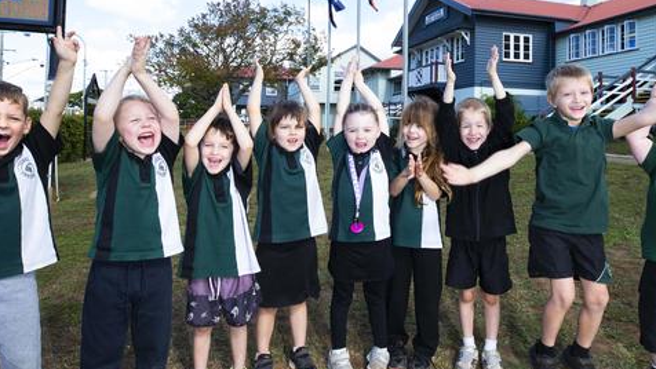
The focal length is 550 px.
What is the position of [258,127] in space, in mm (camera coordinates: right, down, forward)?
(-419, -346, 3314)

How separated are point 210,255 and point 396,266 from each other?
3.82ft

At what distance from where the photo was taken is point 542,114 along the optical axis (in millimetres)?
20098

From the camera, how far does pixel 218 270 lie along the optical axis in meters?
2.99

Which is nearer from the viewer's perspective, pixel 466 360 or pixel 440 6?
pixel 466 360

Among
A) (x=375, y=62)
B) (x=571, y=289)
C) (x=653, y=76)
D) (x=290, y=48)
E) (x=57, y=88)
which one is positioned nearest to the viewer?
(x=57, y=88)

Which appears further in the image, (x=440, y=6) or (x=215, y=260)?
(x=440, y=6)

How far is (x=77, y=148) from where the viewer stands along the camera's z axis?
2327 cm

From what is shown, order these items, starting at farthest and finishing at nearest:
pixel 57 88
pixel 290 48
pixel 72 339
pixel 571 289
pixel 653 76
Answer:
pixel 290 48, pixel 653 76, pixel 72 339, pixel 571 289, pixel 57 88

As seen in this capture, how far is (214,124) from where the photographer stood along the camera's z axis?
3056 millimetres

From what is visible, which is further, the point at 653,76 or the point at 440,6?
the point at 440,6

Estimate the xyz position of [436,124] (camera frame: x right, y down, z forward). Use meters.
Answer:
(0.67, -0.37, 3.41)

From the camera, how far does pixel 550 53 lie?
81.6 ft

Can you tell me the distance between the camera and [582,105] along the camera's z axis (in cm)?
320

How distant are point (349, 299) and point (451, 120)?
1.29 m

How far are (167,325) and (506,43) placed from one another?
24.6 m

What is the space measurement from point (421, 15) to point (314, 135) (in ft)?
91.1

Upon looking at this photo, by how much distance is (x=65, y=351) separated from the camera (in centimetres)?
371

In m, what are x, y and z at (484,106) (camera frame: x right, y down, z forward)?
(0.97, -0.48, 3.37)

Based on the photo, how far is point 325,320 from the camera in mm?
4344

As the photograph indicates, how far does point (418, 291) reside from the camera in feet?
11.1

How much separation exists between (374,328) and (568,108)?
5.80 ft

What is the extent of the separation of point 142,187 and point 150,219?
0.17m
